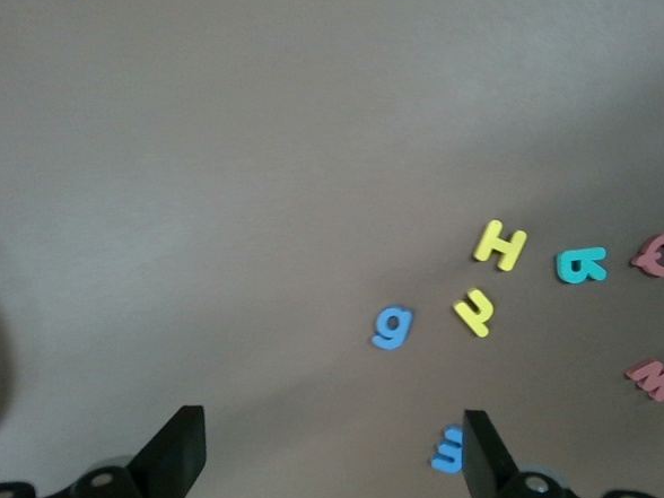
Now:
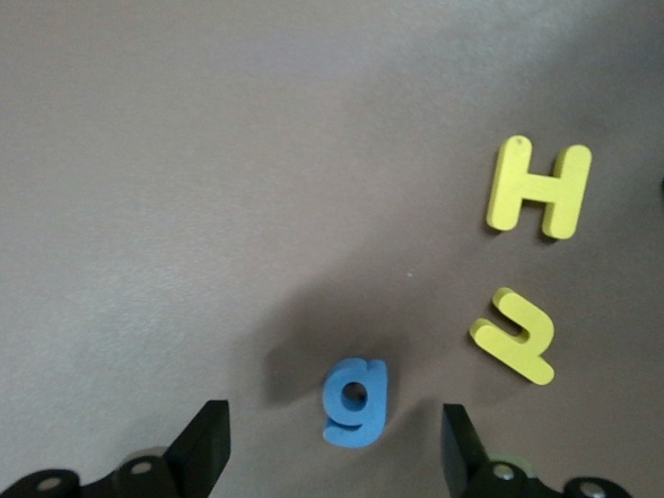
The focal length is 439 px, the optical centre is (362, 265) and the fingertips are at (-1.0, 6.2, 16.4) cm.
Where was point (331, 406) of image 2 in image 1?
[380, 326]
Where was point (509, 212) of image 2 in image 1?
[485, 253]
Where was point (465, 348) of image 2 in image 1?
[449, 312]
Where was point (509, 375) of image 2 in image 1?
[467, 329]
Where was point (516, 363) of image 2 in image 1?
[471, 323]
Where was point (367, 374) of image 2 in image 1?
[401, 313]
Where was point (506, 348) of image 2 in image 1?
[468, 315]
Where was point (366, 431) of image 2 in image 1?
[394, 341]
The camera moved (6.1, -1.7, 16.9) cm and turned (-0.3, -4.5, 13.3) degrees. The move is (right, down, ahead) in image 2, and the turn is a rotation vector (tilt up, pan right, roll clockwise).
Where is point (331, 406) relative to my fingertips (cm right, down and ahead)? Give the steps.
In image 1: (380, 326)
Lens distortion: small
Without the rotation = (380, 326) rotated by (0.3, 4.5, -13.3) degrees = (428, 314)
Disparity in x = 428 - 331 = 97 px
Pixels from centre = 428 - 362 = 66 px
Depth = (focal length * move right - pixels from centre * move ahead) / disparity = (439 * 6.1 - 66 * 16.9) / 97 = (2677.9 - 1115.4) / 97 = 1562.5 / 97 = 16.1 cm
Right of the camera = (x - centre x) * depth / focal length = (331 - 362) * 16.1 / 439 = -1.1 cm
Down from the camera = (y - centre y) * depth / focal length = (406 - 265) * 16.1 / 439 = 5.2 cm
From the fingertips = (right, down, depth) - fingertips = (-1.1, 5.2, 16.1) - (-1.0, 6.2, 16.4) = (-0.1, -1.0, -0.3) cm
Between the fingers? maybe
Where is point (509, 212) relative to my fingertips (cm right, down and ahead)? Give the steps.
In image 1: (485, 253)
Lens distortion: small
Without the rotation = (485, 253) rotated by (0.3, 4.5, -13.3) degrees = (516, 218)
Disparity in x = 516 - 509 = 7 px, too small to triangulate
Depth ≈ 14.8 cm
Right of the camera = (x - centre x) * depth / focal length = (509 - 362) * 14.8 / 439 = 5.0 cm
Down from the camera = (y - centre y) * depth / focal length = (212 - 265) * 14.8 / 439 = -1.8 cm
From the fingertips = (right, down, depth) - fingertips = (5.0, -1.8, 14.8) - (-1.0, 6.2, 16.4) = (6.0, -8.0, -1.6) cm
Between the fingers? no
